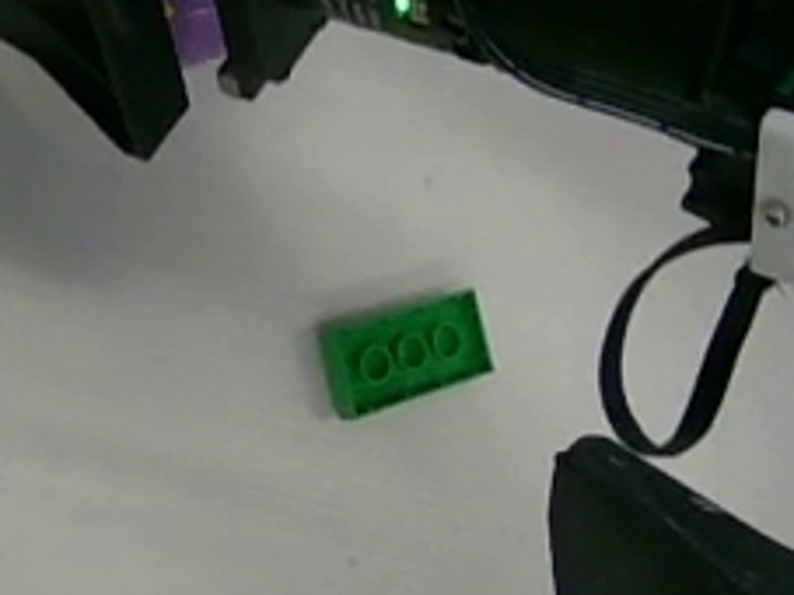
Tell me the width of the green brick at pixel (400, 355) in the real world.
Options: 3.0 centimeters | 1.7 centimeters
3.0 centimeters

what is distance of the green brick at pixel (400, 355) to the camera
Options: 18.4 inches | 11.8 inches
18.4 inches

